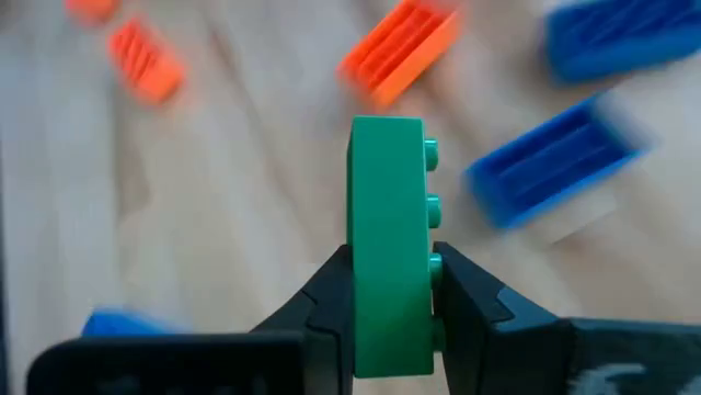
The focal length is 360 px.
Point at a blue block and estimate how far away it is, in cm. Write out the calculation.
Position in the image: (573, 151)
Opposite edges: (479, 203), (614, 128)
Size in pixels = sqrt((614 - 479)**2 + (203 - 128)**2) = 154 px
Actual size ~ 6.5 cm
Distance from the camera = focal length * actual size / size in pixels = 360 * 6.5 / 154 = 15.2 cm
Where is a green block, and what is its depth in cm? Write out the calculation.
Position in the image: (392, 209)
Opposite edges: (393, 117), (393, 375)
Size in pixels = 375 - 117 = 258 px
Actual size ~ 6.6 cm
Distance from the camera = focal length * actual size / size in pixels = 360 * 6.6 / 258 = 9.2 cm
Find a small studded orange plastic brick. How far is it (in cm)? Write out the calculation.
Position in the image: (414, 34)
Opposite edges: (379, 23), (424, 68)
Size in pixels = sqrt((424 - 379)**2 + (68 - 23)**2) = 64 px
Actual size ~ 3.7 cm
Distance from the camera = focal length * actual size / size in pixels = 360 * 3.7 / 64 = 20.8 cm
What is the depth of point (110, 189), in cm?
26.0
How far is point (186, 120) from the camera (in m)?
0.260
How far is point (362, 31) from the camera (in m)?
0.239
